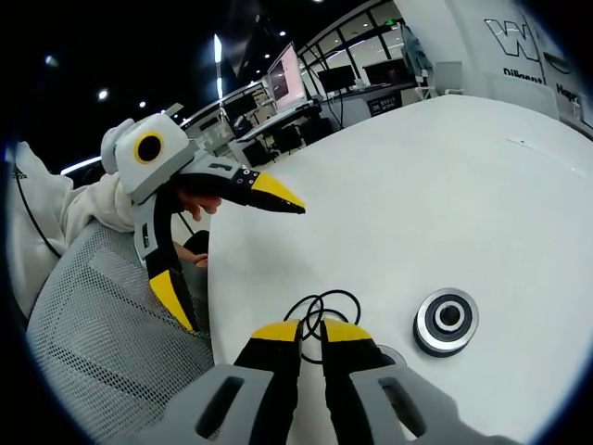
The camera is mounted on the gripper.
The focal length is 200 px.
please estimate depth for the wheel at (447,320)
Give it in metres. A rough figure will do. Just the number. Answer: 0.08
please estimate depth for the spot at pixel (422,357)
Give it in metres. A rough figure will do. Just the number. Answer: 0.09
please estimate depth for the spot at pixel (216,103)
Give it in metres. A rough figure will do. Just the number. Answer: 4.04
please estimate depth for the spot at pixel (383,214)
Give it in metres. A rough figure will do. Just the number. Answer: 0.20
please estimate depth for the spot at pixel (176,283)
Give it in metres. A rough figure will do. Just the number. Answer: 0.11
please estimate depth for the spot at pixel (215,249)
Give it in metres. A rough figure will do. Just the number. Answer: 0.29
